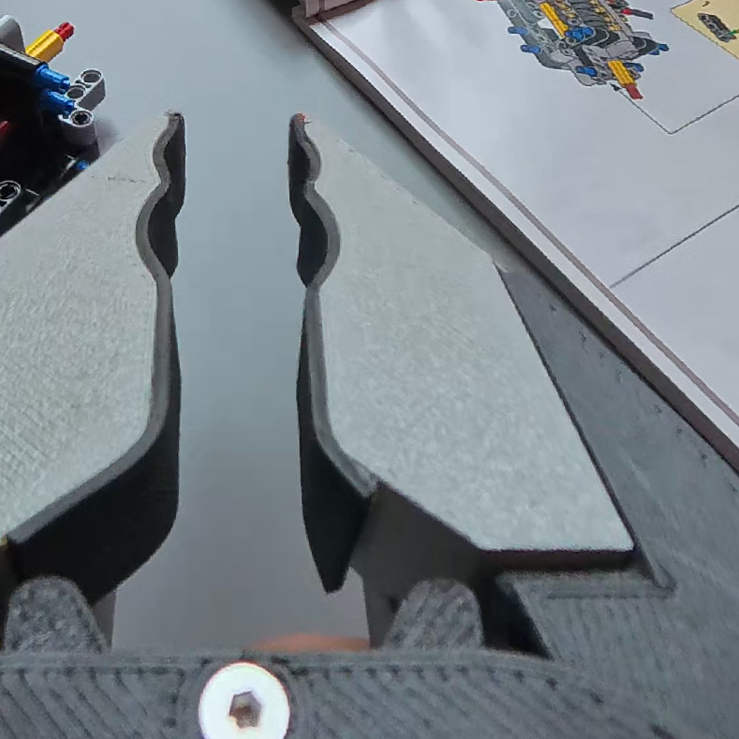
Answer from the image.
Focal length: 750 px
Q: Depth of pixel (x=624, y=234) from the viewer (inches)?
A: Roughly 8.8 in
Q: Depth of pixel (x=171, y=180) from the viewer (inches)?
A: Roughly 4.4 in
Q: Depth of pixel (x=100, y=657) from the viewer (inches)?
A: Roughly 2.2 in
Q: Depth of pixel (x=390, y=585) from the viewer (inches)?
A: Roughly 3.2 in
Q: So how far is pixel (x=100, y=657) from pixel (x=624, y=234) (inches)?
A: Roughly 7.8 in
